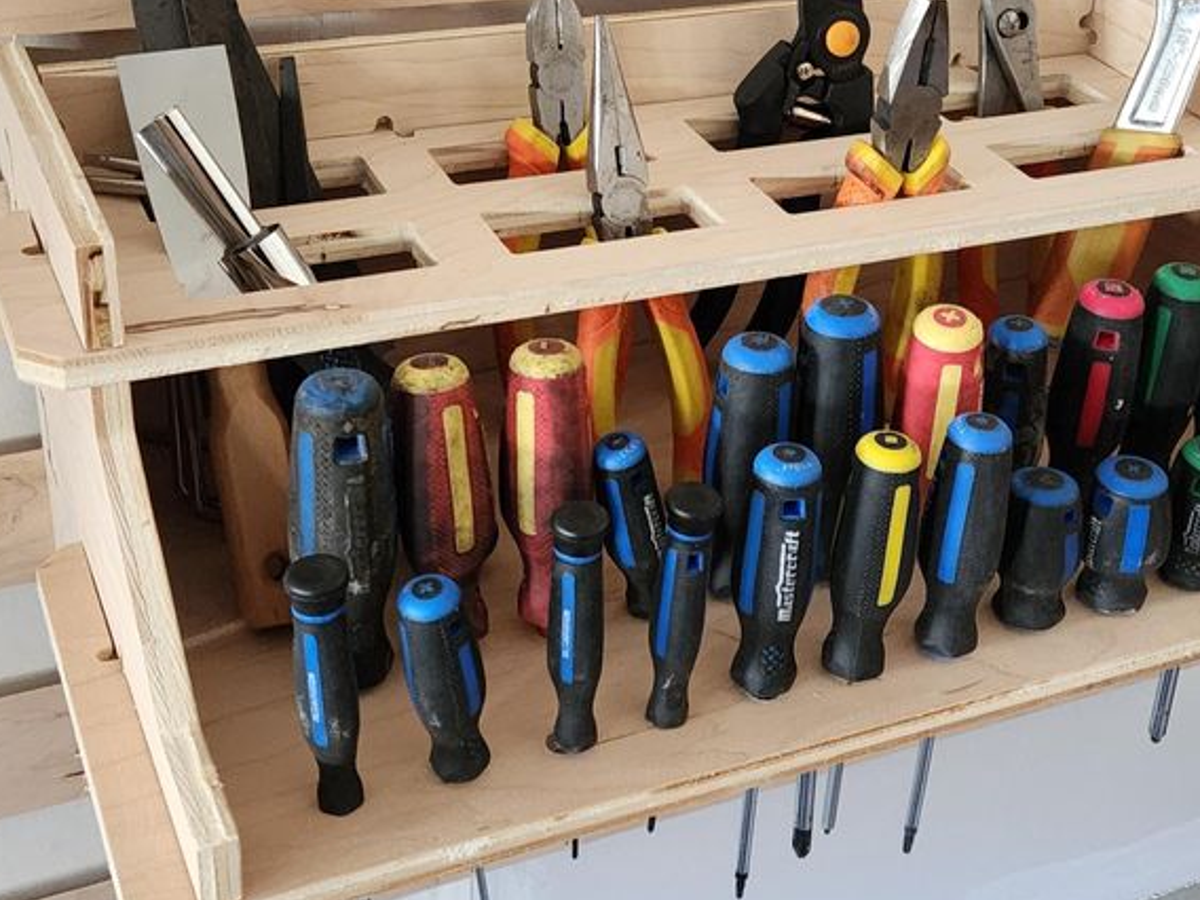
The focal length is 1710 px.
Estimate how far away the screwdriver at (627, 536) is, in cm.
84.1
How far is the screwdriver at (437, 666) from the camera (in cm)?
77.0
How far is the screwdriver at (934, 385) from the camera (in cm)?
88.4
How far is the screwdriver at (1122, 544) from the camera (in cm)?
92.5
